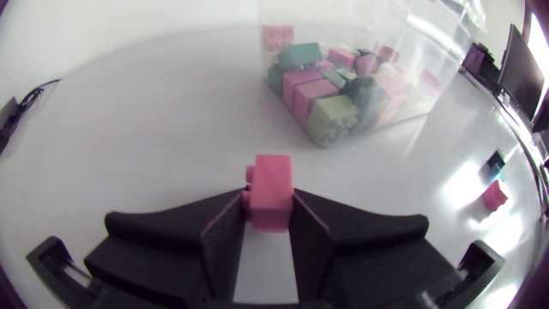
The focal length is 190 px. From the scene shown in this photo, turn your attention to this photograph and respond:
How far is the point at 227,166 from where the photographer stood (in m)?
0.14

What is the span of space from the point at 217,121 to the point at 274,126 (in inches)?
2.01

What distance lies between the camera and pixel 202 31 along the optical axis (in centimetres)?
38.7

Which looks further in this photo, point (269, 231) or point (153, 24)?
point (153, 24)

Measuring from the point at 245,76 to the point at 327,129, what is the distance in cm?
13.5

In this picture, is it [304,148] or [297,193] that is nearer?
[297,193]

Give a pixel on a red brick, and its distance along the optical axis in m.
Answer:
(270,190), 0.090 m

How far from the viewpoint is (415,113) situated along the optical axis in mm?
199

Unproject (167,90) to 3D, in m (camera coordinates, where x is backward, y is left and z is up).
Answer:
(-0.206, 0.118, 0.059)

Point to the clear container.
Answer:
[429, 51]

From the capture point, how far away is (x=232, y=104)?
0.19 m

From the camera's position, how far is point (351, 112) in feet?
0.43

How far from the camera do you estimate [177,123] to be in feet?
0.55

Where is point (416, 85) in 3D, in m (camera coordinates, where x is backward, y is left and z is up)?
(-0.142, -0.146, 0.053)

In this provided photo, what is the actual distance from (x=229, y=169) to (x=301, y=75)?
10.1cm

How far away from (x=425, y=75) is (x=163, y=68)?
333 millimetres

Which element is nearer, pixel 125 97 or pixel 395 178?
pixel 395 178

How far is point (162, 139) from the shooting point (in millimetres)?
152

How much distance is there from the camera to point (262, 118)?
7.00 inches
